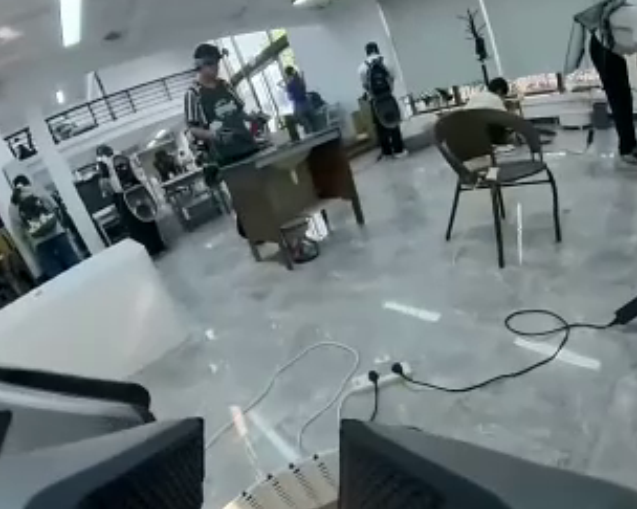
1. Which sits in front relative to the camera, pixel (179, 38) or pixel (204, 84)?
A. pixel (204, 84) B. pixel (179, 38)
A. pixel (204, 84)
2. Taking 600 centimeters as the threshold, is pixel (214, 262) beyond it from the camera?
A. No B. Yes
A. No
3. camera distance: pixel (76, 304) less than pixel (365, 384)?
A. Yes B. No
B. No
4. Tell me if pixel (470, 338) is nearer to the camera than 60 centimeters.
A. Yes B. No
B. No
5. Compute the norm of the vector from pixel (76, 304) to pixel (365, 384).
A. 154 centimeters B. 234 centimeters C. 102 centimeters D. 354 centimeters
A. 154 centimeters
